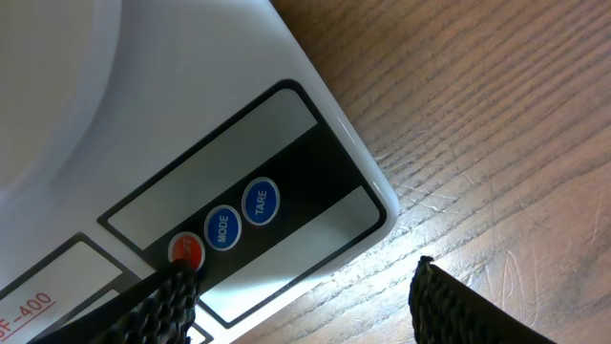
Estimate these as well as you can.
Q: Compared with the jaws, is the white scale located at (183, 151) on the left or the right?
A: left
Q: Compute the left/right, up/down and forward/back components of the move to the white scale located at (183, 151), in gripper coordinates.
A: 3.2 cm to the left / 4.1 cm up / 0.6 cm forward
